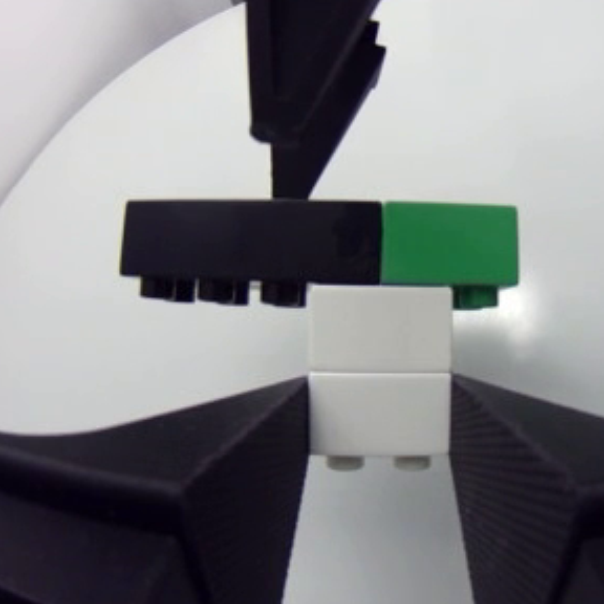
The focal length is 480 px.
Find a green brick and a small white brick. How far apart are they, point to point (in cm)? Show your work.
Green brick: pixel (447, 242), depth ≈ 11.0 cm
Small white brick: pixel (378, 412), depth ≈ 10.1 cm
Difference in the image plane ≈ 4.1 cm
Depth difference = 11.0 - 10.1 = 0.9 cm
Straight-line distance = √(difference in the image plane² + depth difference²) = √(4.1² + 0.9²) = 4.2 cm
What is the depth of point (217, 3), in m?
1.030
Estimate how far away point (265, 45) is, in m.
0.097
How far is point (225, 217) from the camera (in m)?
0.110
